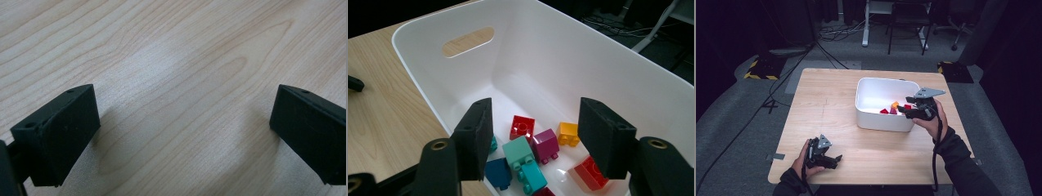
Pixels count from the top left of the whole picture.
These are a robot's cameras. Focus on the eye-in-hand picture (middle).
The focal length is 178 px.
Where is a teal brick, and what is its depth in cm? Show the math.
Location: (518, 153)
Edge pixels: (506, 159), (530, 147)
Size in the image = sqrt((530 - 506)^2 + (159 - 147)^2) = 27 px
Physical size ≈ 3.0 cm
Distance from the camera = focal length * physical size / size in the image = 178 * 3.0 / 27 = 19.8 cm
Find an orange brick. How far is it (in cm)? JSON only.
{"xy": [567, 134], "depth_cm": 24.0}
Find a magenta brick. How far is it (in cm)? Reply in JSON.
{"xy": [546, 144], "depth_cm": 22.9}
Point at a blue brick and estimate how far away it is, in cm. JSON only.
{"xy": [498, 172], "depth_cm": 20.9}
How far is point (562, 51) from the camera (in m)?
0.240
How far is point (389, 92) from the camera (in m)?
0.308
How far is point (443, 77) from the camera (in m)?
0.251
